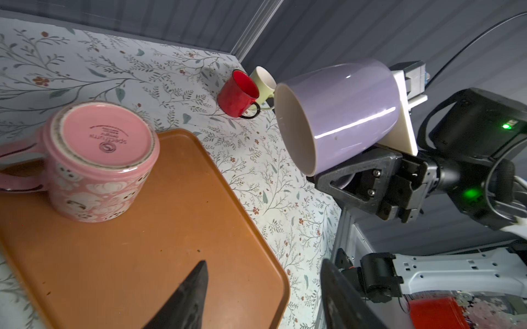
Q1. Quick one: depth of the orange tray near (136,256)?
A1. approximately 24.0 cm

Q2. Where in the image can you see the pink patterned mug?
A2. (105,162)

Q3. Is a red mug in the frame?
A3. yes

